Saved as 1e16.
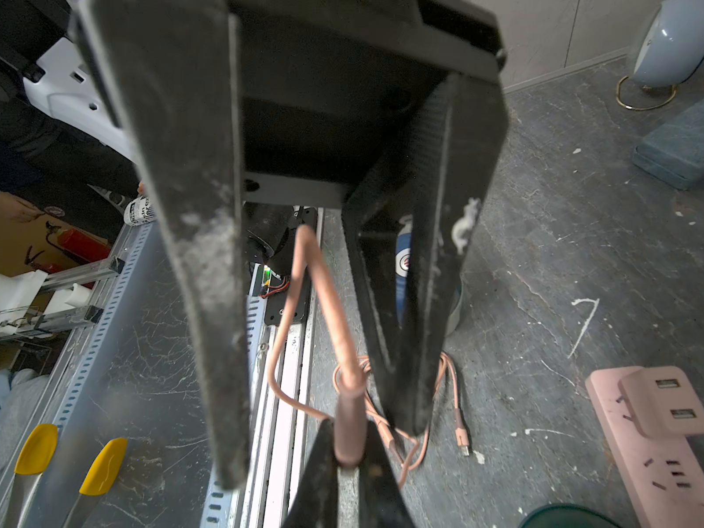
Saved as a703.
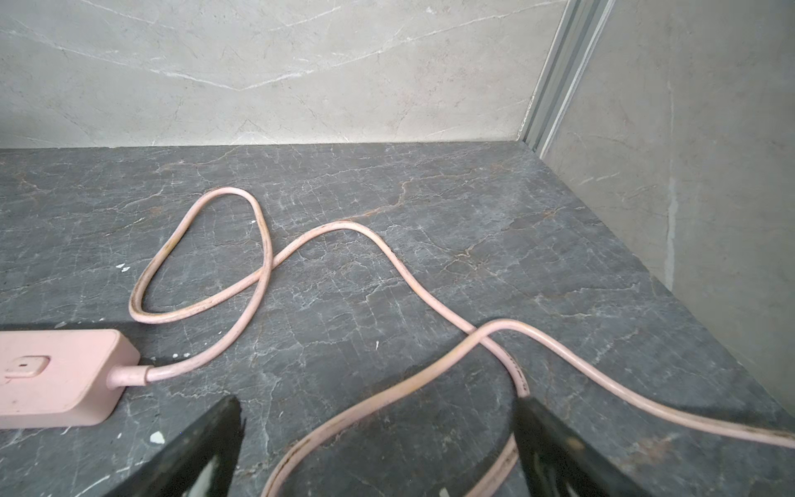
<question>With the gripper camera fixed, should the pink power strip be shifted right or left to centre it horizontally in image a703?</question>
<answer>right</answer>
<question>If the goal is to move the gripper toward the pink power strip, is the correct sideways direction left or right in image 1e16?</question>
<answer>right</answer>
